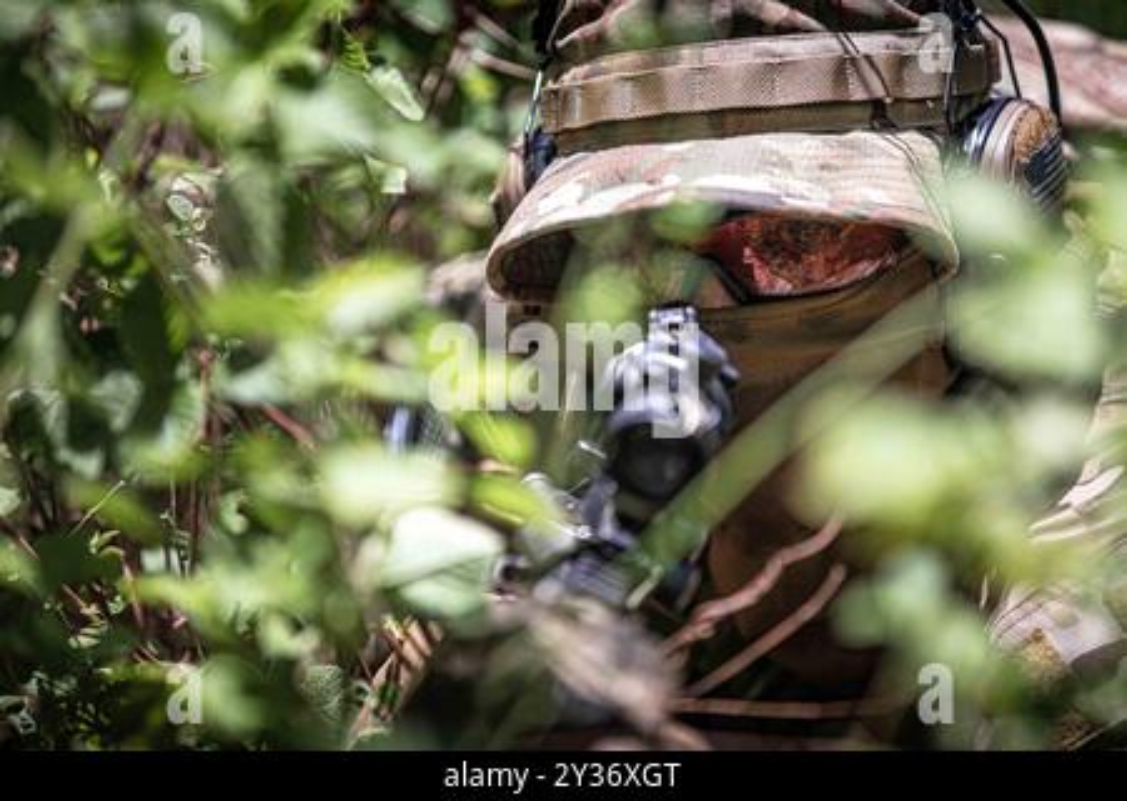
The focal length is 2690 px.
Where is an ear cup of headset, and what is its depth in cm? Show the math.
Position in the image: (1020, 148)
Edges: (982, 108), (1063, 204)
Span in the image = sqrt((1063 - 982)^2 + (204 - 108)^2) = 126 px
True span ≈ 5.5 cm
Depth = focal length * true span / span in the image = 2690 * 5.5 / 126 = 117.4 cm
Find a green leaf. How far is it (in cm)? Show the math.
Position in the image: (384, 481)
Edges: (321, 484), (462, 481)
Span in the image = sqrt((462 - 321)^2 + (484 - 481)^2) = 141 px
True span ≈ 4.4 cm
Depth = focal length * true span / span in the image = 2690 * 4.4 / 141 = 83.9 cm
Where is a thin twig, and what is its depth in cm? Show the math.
Position in the image: (752, 589)
Edges: (667, 652), (840, 524)
Span in the image = sqrt((840 - 667)^2 + (652 - 524)^2) = 215 px
True span ≈ 7.6 cm
Depth = focal length * true span / span in the image = 2690 * 7.6 / 215 = 95.1 cm
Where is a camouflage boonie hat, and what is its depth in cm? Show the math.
Position in the image: (730, 186)
Edges: (504, 226), (940, 166)
Span in the image = sqrt((940 - 504)^2 + (226 - 166)^2) = 440 px
True span ≈ 18.4 cm
Depth = focal length * true span / span in the image = 2690 * 18.4 / 440 = 112.5 cm
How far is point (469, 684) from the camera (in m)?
0.970
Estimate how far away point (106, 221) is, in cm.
89.8
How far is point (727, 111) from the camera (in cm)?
117.5
